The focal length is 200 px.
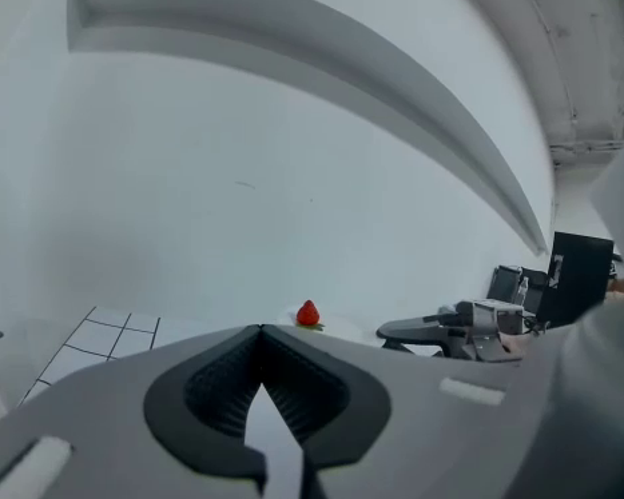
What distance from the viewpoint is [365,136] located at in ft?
1.655

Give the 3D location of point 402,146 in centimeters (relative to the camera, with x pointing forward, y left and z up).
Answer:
(57.2, -29.1, 30.9)

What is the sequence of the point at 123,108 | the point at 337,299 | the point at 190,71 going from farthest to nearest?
the point at 337,299, the point at 190,71, the point at 123,108

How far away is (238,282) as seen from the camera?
0.439 m

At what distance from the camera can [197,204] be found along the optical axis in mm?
360

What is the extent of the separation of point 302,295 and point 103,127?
24.15 inches

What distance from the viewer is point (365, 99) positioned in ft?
1.578

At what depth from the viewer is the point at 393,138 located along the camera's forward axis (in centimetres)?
54.9

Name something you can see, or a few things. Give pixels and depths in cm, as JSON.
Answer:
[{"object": "strawberry", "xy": [306, 314], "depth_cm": 28.6}]

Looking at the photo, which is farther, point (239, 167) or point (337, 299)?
point (337, 299)

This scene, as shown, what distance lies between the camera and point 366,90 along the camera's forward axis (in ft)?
1.564

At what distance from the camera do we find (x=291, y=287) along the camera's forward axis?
0.505 m

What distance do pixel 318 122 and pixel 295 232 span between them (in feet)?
0.906

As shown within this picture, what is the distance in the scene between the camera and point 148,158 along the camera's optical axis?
0.291m

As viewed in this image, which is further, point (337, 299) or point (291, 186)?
point (337, 299)

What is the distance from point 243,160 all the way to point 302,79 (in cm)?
25.8

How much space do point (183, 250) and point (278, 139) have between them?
1.059 ft

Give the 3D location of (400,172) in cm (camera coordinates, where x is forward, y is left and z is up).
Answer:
(58.6, -27.4, 22.6)
